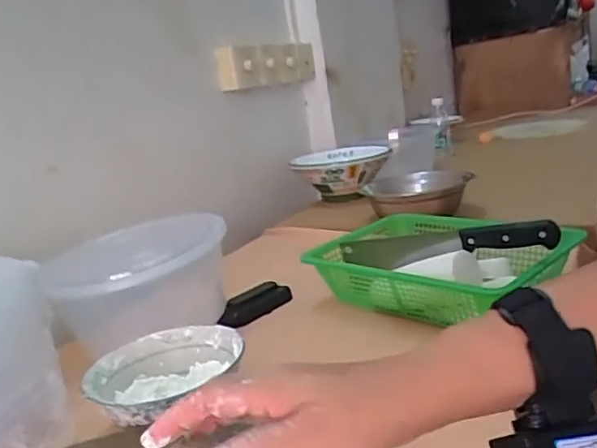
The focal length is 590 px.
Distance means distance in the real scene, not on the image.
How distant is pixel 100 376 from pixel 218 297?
0.229 meters

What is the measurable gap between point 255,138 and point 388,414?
1257 mm

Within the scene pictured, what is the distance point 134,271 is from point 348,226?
1.760ft

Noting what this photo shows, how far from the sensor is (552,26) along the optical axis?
2.463 meters

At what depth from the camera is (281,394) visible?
0.304 metres

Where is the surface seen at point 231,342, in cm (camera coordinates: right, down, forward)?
(-6.7, 11.9, 60.2)

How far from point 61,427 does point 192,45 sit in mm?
828

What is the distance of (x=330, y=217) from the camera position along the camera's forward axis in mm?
1185

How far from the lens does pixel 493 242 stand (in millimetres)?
657

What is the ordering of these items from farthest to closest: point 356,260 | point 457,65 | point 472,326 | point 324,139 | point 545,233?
1. point 457,65
2. point 324,139
3. point 356,260
4. point 545,233
5. point 472,326

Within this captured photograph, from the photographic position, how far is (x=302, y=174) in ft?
4.374

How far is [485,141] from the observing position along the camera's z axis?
5.919ft

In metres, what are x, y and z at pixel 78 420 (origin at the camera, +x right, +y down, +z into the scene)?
(-0.215, 0.192, 0.597)

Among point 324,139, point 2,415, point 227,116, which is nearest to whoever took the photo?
point 2,415

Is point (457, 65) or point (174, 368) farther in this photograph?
point (457, 65)

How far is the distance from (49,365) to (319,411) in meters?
0.400

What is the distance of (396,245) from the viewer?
2.493ft

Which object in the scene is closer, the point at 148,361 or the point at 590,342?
the point at 590,342

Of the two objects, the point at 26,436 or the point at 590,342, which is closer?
the point at 590,342

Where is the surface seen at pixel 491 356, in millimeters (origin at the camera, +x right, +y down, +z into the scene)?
(102, 70, 308)

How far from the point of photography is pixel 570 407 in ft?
1.031

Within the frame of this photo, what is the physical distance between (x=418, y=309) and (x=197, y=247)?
275 millimetres

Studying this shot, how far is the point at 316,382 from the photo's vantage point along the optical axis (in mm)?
297
